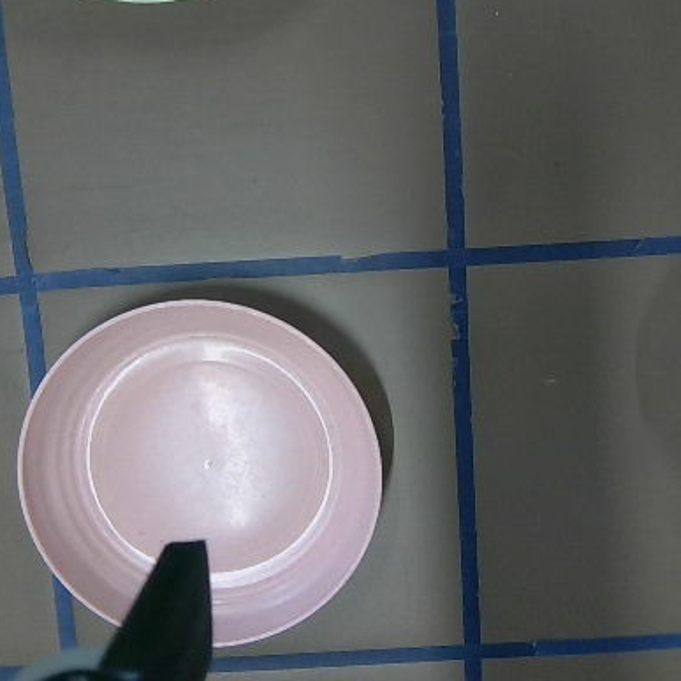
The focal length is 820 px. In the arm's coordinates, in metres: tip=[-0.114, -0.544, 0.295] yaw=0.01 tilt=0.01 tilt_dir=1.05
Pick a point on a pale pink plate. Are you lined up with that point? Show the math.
Pale pink plate: pixel (201, 472)
Where the gripper would land: (412, 308)
Offset right in the image ≈ -0.125 m
Offset up in the image ≈ -0.095 m
Image right, in the arm's axes = (cos(yaw), sin(yaw)) = (cos(0.01), sin(0.01)) = (1.000, 0.010)
Image up, in the arm's axes = (-sin(yaw), cos(yaw)) = (-0.010, 1.000)
Move = offset right × image right + offset up × image up = -0.125 × (1.000, 0.010) + (-0.095) × (-0.010, 1.000) = (-0.124, -0.096) m
Goal = tip + move = (-0.114, -0.544) + (-0.124, -0.096) = (-0.238, -0.640) m
Distance to move = √((-0.124)² + (-0.096)²) = 0.157 m
Lined up (within 0.02 m)? 0.157 ≥ 0.02, so no
